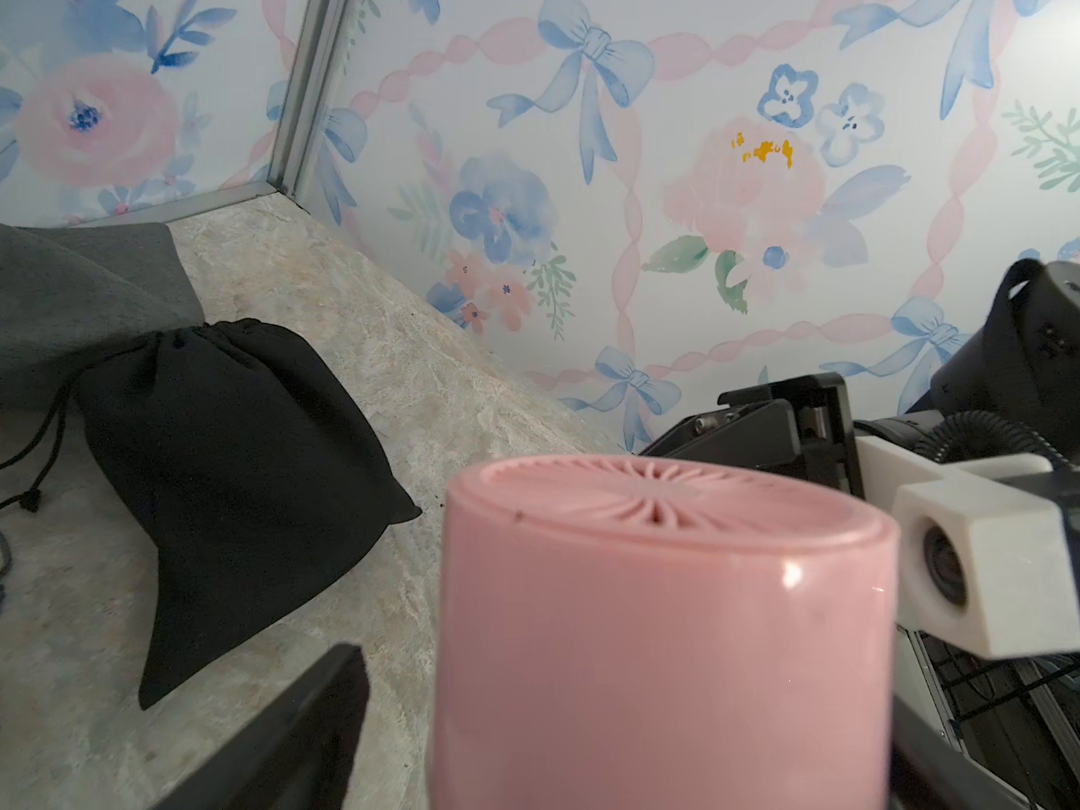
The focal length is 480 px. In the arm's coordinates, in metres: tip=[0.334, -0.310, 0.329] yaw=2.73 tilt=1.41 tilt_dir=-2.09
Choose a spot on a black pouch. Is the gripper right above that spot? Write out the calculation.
Black pouch: pixel (227, 473)
Spot straight below the gripper: below the image
Error right in the image: about -0.119 m
Error up in the image: about 0.156 m
Image right, in the arm's axes = (cos(yaw), sin(yaw)) = (cos(2.73), sin(2.73)) = (-0.916, 0.400)
Image up, in the arm's axes = (-sin(yaw), cos(yaw)) = (-0.400, -0.916)
Move = error right * image right + error up * image up = -0.119 * (-0.916, 0.400) + 0.156 * (-0.400, -0.916) = (0.047, -0.190) m
Target = tip + move = (0.334, -0.310) + (0.047, -0.190) = (0.381, -0.500) m
Length of the move = sqrt(0.047^2 + (-0.190)^2) = 0.196 m
Lined up (within 0.02 m)? 0.196 >= 0.02, so no
